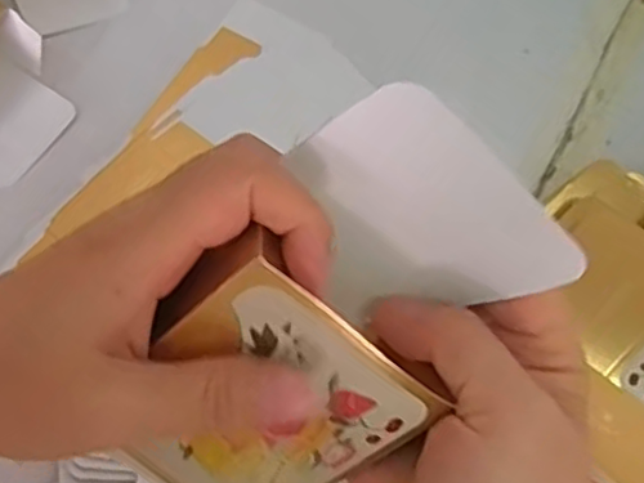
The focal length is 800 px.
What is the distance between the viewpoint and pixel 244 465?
229mm

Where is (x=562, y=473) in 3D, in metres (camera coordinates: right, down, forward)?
(0.056, 0.056, 0.208)

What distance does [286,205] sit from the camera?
0.201 m

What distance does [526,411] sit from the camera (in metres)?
0.209

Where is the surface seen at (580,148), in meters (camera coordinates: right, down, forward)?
(0.150, -0.056, 0.522)

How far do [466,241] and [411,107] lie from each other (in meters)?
0.044

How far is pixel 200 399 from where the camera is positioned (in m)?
0.199

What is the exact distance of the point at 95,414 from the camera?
193 mm

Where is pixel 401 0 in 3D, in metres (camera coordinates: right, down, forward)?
(0.049, -0.164, 0.566)

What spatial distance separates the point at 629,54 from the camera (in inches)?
22.31

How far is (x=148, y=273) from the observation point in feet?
0.645

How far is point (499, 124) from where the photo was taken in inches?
20.73

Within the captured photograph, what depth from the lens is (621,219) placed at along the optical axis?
0.431m
